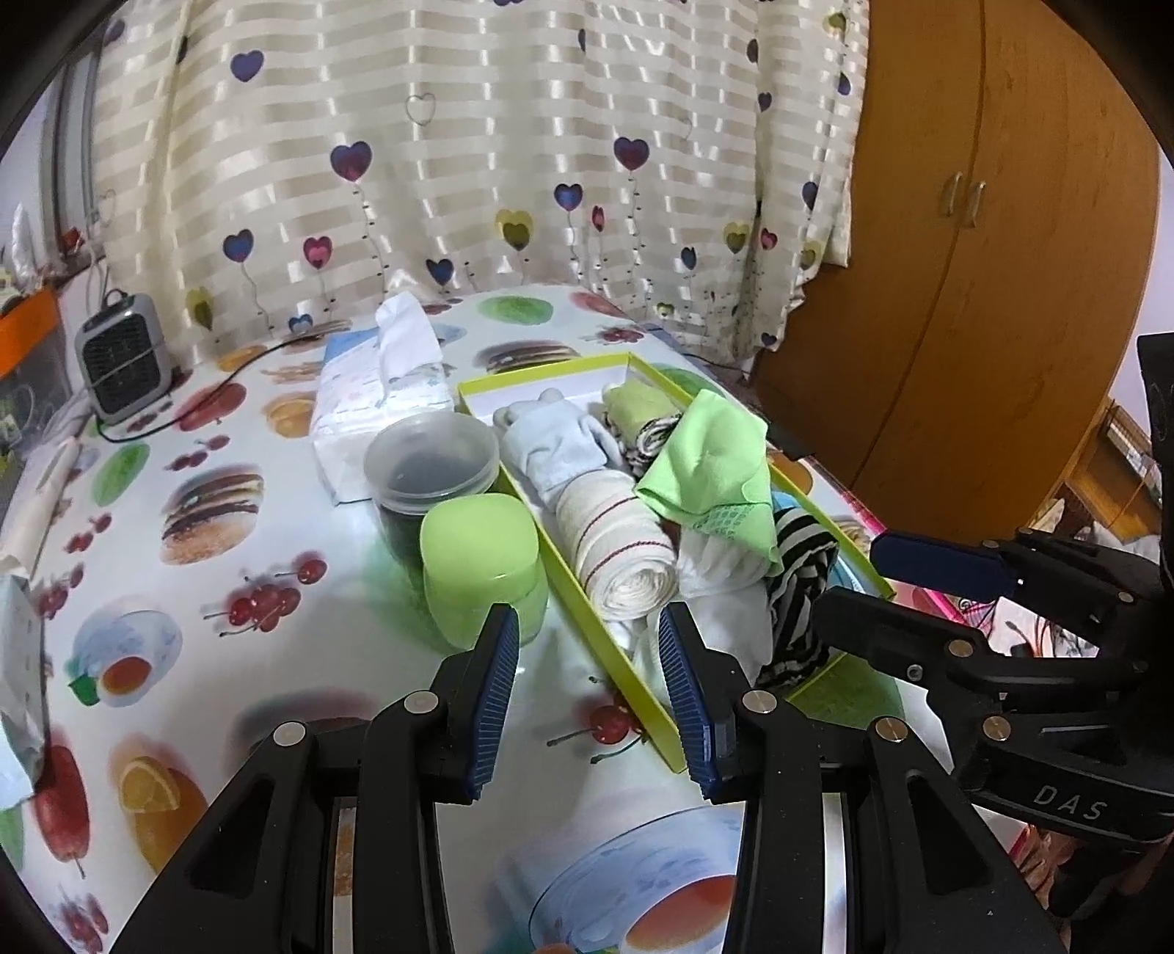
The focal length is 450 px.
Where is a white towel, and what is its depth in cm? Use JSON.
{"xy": [621, 555], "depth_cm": 18.3}
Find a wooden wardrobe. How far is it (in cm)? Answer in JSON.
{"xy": [943, 372], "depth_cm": 65.6}
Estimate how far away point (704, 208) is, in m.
0.72
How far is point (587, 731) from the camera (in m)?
0.18
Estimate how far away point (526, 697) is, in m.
0.19
